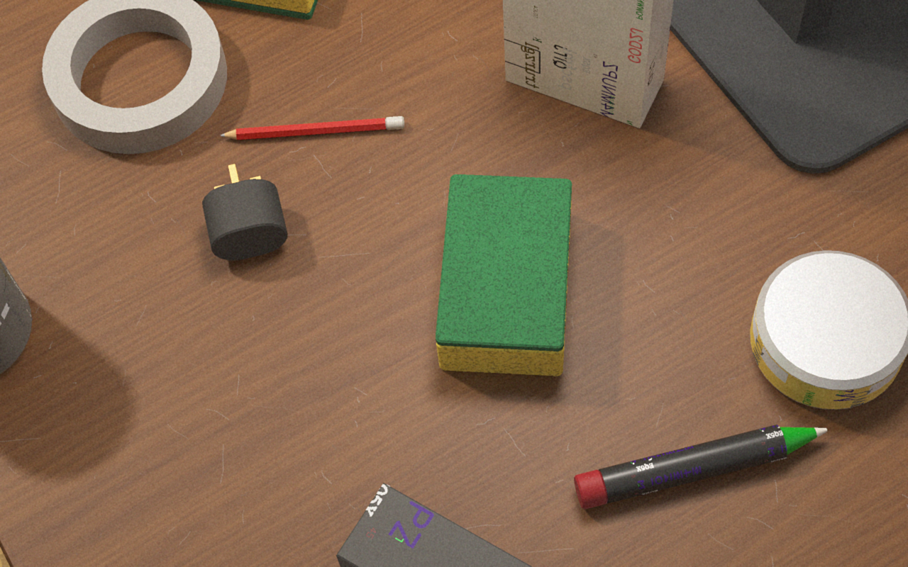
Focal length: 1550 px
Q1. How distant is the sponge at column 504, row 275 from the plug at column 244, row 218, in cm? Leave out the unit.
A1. 15.5

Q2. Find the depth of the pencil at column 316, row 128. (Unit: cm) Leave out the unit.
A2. 94.8

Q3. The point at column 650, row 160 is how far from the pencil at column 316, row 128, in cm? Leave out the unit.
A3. 20.4

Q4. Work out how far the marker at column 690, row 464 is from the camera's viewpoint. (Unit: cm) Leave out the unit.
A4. 82.3

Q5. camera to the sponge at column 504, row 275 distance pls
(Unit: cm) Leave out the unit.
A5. 85.8

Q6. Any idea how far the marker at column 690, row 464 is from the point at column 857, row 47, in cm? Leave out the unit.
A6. 30.0

